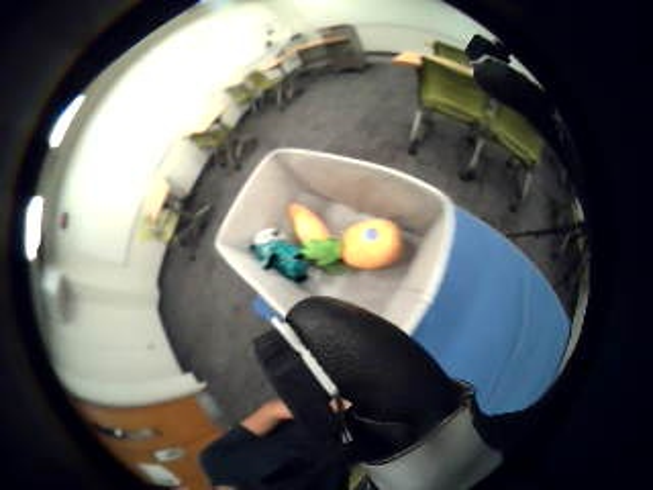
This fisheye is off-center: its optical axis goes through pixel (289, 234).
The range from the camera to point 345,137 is 1.33 meters.
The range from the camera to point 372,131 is 1.22 meters.
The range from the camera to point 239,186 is 1.79 meters.
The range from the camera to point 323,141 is 1.43 meters.
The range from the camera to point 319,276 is 0.34 meters.
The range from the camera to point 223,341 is 1.32 meters.
